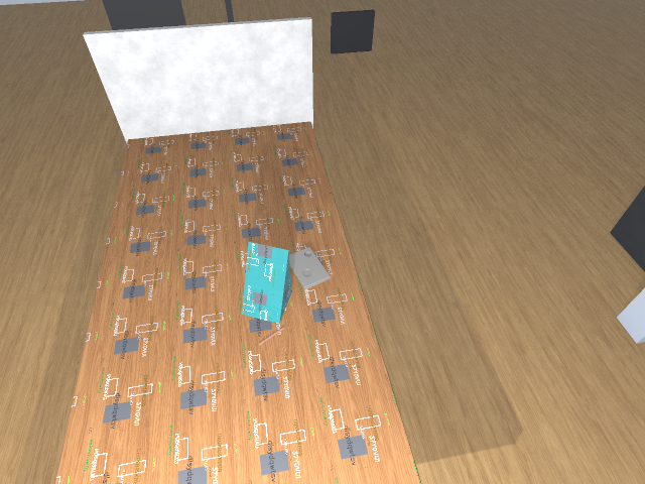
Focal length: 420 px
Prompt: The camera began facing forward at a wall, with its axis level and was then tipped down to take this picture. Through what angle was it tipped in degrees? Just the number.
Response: 48

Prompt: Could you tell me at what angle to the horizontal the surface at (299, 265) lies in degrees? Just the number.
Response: 1

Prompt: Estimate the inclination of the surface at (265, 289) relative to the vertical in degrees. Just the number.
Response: 31

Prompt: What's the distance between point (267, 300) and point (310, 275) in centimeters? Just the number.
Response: 15.7

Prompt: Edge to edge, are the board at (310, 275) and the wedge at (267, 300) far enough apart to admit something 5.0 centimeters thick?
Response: No.

